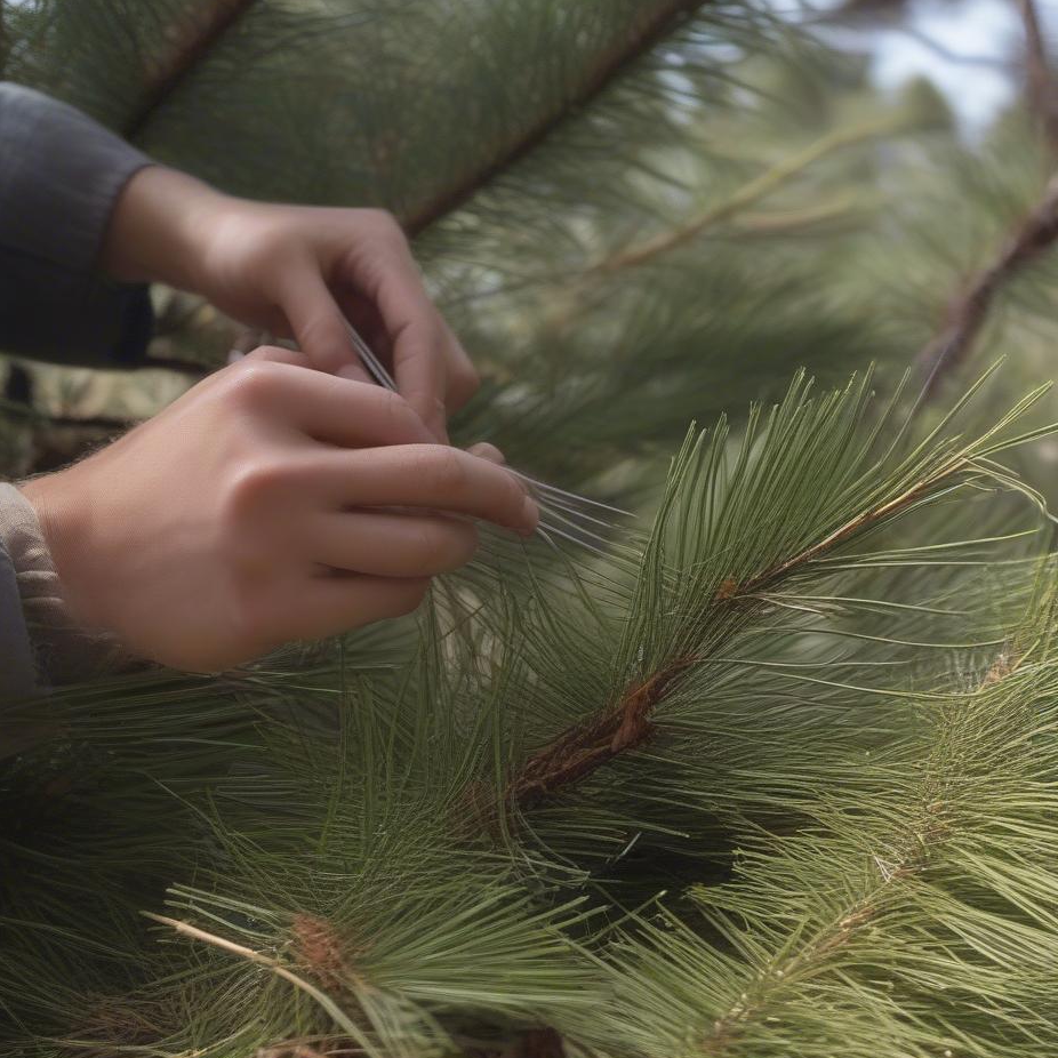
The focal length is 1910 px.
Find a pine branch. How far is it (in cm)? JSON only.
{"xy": [721, 623], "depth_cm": 56.0}
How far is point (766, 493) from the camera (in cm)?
55.1
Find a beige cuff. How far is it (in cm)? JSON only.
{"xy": [47, 595], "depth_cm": 58.9}
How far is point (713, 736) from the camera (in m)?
0.596
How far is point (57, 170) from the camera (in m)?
0.796
